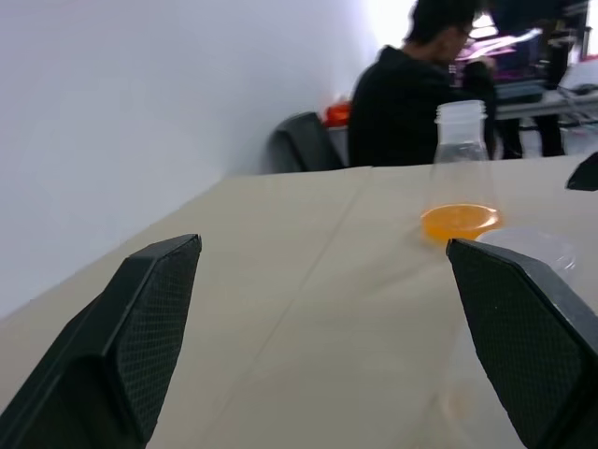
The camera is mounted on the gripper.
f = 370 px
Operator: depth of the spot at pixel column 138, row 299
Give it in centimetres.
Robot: Its depth is about 6.4cm.
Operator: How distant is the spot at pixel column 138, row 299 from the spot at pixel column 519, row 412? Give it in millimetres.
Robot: approx 75mm
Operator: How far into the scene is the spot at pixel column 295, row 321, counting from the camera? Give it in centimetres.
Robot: 38.9cm.
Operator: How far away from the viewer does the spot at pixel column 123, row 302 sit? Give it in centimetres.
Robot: The camera is 6.3cm from the spot at pixel column 123, row 302.
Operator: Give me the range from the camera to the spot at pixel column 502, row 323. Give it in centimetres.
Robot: I'd say 7.7cm.
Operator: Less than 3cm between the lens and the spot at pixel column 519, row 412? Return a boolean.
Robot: false
